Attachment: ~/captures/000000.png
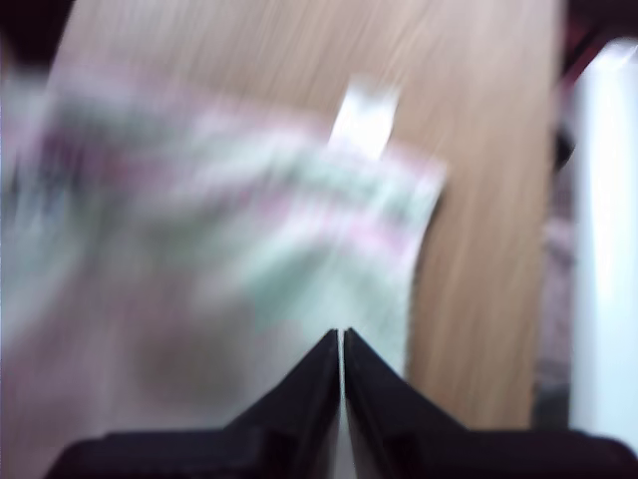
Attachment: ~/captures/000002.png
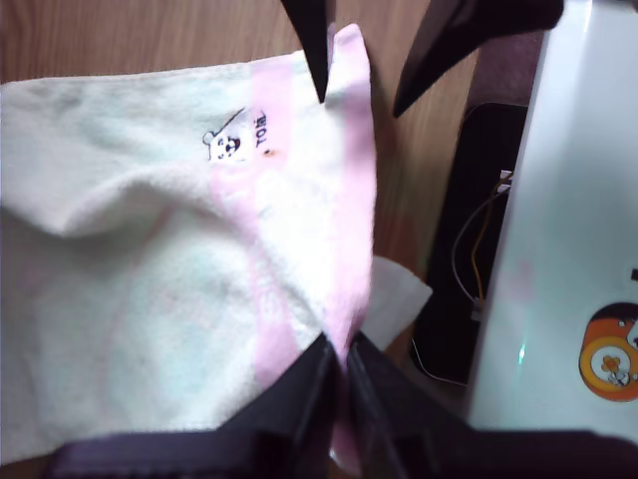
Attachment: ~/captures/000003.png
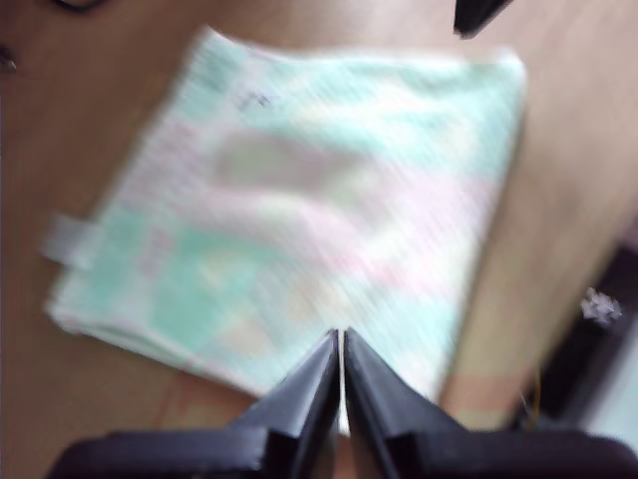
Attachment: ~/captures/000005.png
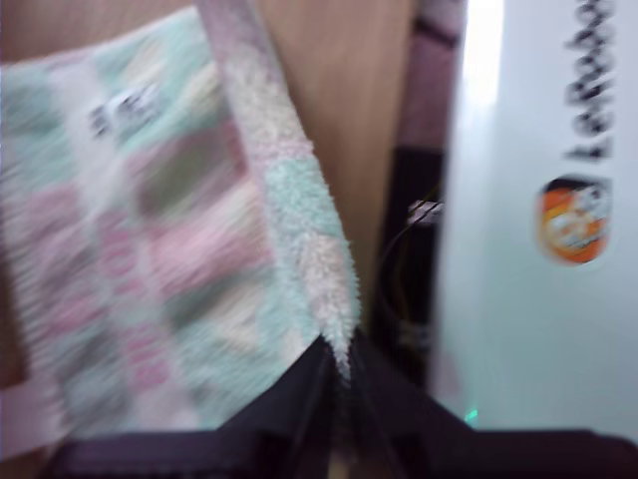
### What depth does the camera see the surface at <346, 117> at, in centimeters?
24.5

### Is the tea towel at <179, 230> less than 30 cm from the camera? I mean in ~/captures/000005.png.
Yes.

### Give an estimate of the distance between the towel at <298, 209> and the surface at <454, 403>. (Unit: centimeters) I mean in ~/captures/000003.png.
14.6

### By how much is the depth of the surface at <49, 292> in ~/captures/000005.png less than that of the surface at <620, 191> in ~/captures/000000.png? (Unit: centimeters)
4.9

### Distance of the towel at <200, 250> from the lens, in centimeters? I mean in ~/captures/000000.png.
20.3

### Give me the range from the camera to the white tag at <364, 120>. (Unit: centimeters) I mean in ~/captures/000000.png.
25.4

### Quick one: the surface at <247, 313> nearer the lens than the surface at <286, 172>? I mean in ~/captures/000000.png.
Yes.

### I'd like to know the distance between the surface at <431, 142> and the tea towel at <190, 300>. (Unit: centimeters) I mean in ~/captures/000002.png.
14.9

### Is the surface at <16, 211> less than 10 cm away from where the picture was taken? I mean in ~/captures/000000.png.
No.

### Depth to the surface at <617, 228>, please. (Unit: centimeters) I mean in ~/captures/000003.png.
25.5

